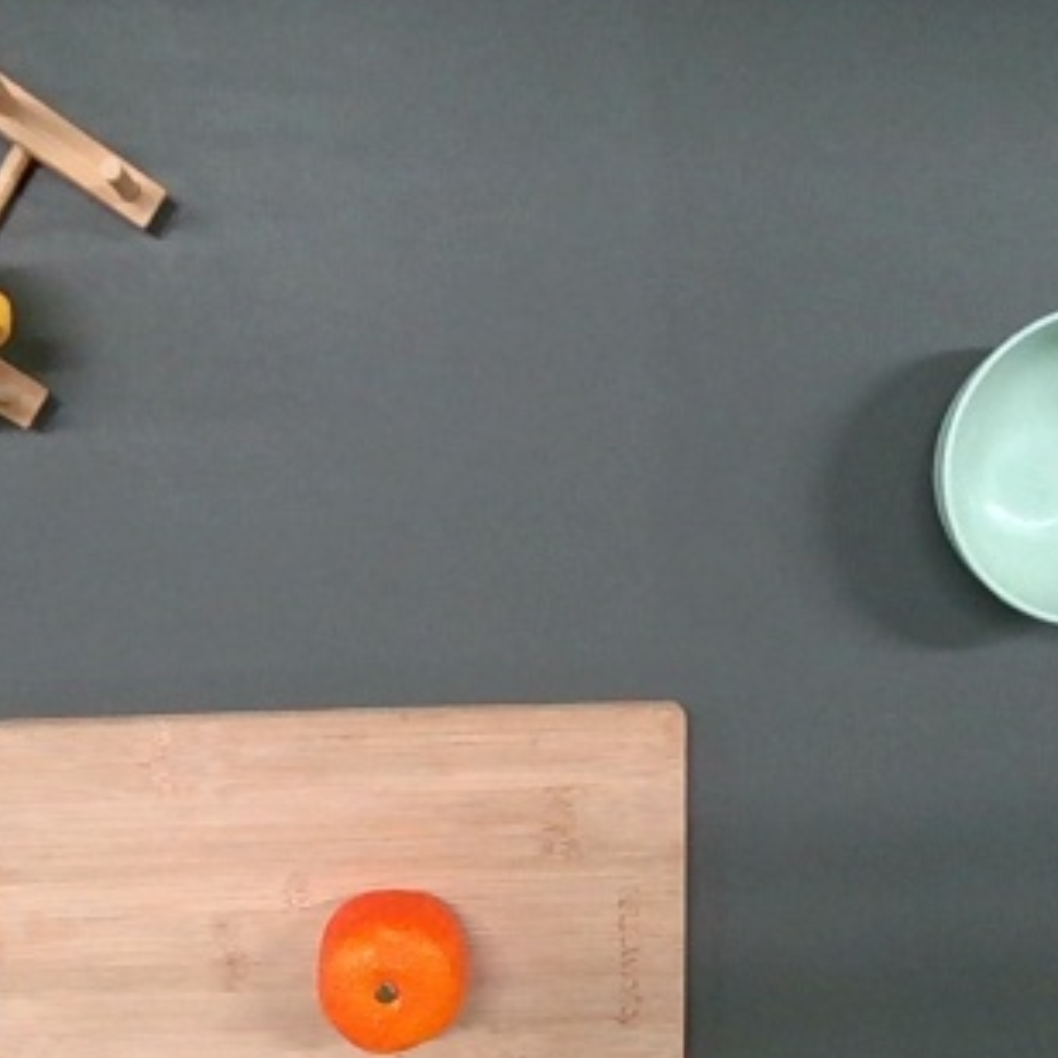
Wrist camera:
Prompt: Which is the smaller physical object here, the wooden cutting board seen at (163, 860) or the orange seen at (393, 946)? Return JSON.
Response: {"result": "orange"}

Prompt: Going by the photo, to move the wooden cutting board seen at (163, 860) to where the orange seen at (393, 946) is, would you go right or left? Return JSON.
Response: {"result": "right"}

